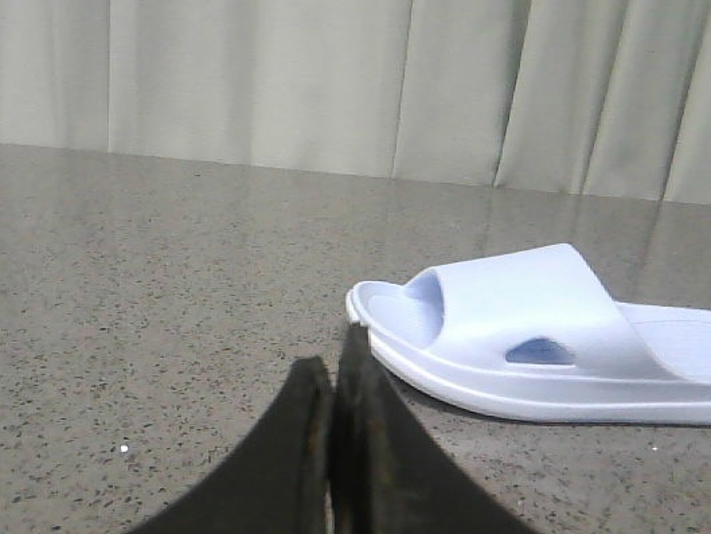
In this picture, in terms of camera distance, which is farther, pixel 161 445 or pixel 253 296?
pixel 253 296

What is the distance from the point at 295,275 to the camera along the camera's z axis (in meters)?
0.450

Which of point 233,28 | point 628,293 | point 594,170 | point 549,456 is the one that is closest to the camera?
point 549,456

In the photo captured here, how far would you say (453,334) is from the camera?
1.025ft

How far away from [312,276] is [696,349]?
237 mm

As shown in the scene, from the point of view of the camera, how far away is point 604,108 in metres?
0.744

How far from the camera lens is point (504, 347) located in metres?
0.307

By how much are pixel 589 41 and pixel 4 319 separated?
630 millimetres

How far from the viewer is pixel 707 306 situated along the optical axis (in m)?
0.475

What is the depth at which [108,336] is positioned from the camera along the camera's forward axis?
1.125 feet

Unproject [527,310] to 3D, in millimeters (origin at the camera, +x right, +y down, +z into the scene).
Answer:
(82, 20, 316)

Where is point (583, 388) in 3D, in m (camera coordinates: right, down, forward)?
(0.104, 0.055, 0.305)

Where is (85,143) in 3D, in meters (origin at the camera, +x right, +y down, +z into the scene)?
(-0.303, -0.139, 0.736)

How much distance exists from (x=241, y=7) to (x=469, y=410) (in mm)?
540

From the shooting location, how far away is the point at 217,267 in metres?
0.451

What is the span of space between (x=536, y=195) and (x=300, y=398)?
687mm

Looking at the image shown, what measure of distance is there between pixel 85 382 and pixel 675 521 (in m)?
0.251

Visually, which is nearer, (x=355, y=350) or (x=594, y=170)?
(x=355, y=350)

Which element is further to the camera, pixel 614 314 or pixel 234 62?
pixel 234 62

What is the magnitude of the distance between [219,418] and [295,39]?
52.3 centimetres

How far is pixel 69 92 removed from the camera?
2.341 ft

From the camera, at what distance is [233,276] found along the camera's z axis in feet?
1.431

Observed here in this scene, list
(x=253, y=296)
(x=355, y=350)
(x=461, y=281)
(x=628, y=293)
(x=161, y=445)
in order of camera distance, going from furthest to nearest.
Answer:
(x=628, y=293)
(x=253, y=296)
(x=461, y=281)
(x=161, y=445)
(x=355, y=350)
